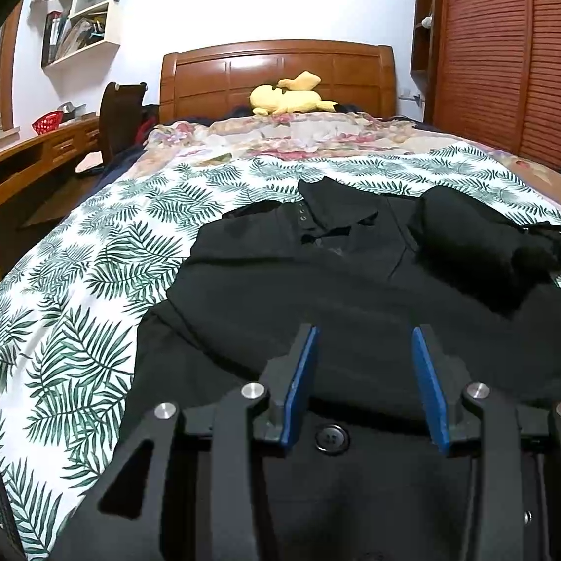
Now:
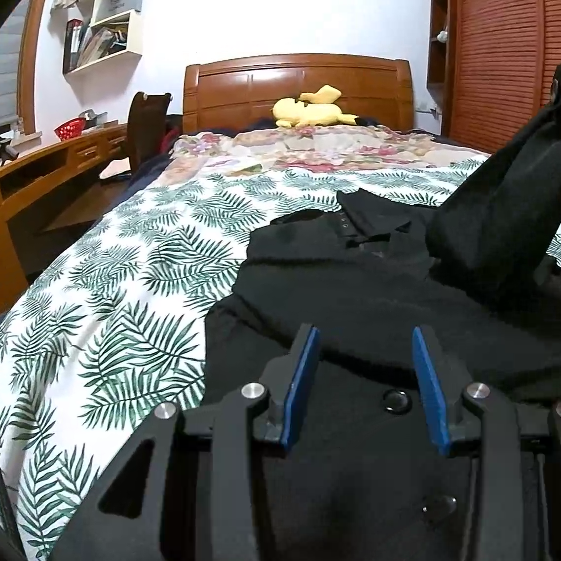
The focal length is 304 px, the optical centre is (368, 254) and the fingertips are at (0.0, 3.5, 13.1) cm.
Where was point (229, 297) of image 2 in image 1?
[163, 302]
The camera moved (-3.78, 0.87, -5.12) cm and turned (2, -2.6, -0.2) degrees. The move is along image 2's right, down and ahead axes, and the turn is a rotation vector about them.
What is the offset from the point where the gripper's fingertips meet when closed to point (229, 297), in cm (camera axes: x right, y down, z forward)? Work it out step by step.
In image 1: (163, 302)
Lens distortion: too large to triangulate
Depth ≈ 29.9 cm
Right of the camera ≈ -14.9 cm
Down from the camera ≈ 4.5 cm
Offset = (right, down, depth) - fingertips = (-14.9, 4.5, 29.9) - (0.0, 3.5, 13.1) = (-14.9, 1.0, 16.8) cm
Between the fingers? no
